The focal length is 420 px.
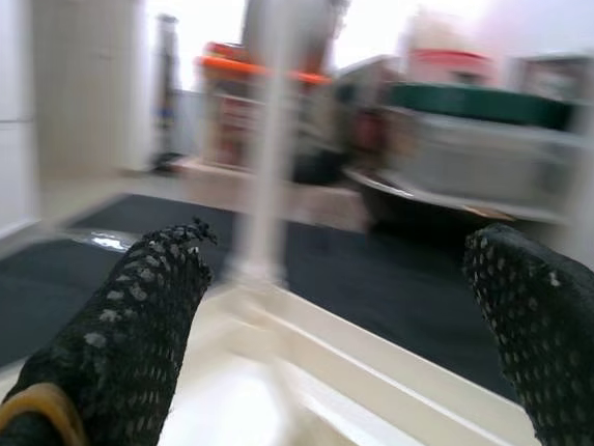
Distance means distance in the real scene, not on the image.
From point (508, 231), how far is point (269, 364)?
0.31 meters

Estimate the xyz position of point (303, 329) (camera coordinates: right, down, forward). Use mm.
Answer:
(5, 97, 394)

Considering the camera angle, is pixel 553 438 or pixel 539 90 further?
pixel 539 90

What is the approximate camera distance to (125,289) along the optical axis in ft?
0.22

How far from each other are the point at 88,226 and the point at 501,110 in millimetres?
669

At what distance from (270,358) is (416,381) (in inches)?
4.88

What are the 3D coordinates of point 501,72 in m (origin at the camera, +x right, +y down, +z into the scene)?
(0.454, -0.337, 0.925)

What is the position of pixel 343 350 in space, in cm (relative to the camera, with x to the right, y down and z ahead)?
(4.0, 11.1, 37.4)

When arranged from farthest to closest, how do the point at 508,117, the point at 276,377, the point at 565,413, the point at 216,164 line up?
the point at 216,164, the point at 508,117, the point at 276,377, the point at 565,413

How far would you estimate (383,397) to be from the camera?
1.092 ft

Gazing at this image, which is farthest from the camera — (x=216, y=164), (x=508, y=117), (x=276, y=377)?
(x=216, y=164)

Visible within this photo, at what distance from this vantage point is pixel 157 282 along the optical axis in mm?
75

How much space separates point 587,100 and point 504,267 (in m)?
0.78

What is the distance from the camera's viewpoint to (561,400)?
6.8 centimetres

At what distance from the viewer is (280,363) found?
0.37 m

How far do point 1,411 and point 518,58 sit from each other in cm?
101.5

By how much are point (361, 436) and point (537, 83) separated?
30.24 inches

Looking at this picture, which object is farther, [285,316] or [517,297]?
[285,316]

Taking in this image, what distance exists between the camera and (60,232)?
0.58m

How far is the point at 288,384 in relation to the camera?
13.90 inches

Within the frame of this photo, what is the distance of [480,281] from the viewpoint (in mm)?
91

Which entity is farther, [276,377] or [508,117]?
[508,117]

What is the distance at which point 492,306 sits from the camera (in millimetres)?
86
